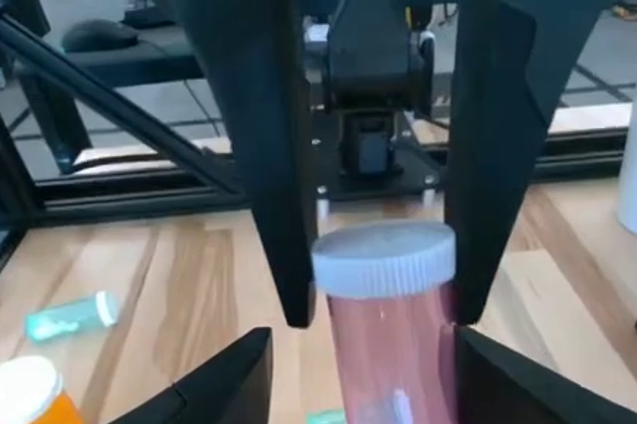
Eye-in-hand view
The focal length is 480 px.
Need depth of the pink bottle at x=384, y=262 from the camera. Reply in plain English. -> Estimated at 78 millimeters.
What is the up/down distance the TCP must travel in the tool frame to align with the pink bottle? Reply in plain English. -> Roughly 29 millimeters up.
